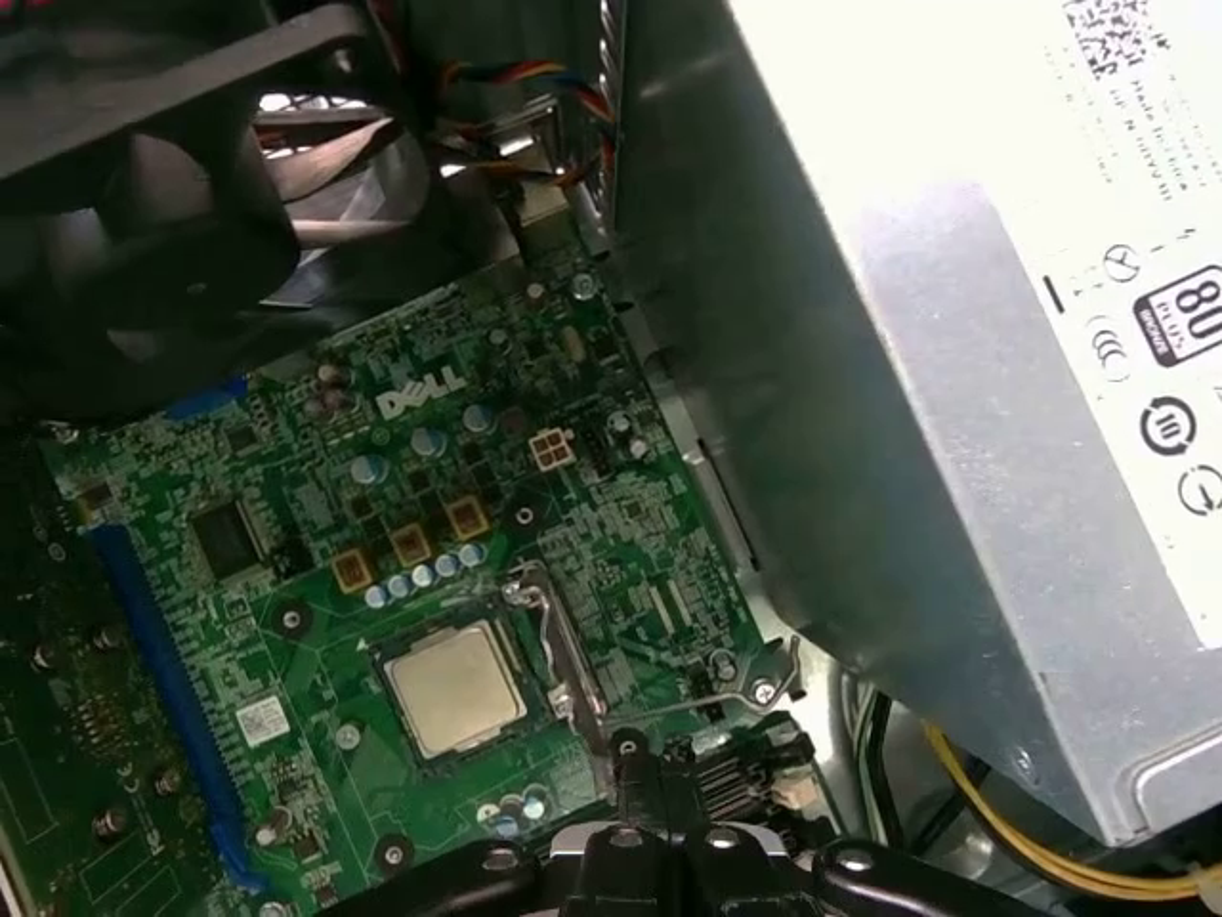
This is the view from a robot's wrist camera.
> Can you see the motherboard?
yep
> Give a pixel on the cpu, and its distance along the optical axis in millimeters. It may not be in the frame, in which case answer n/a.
<455, 688>, 217 millimeters
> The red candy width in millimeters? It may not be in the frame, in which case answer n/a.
n/a
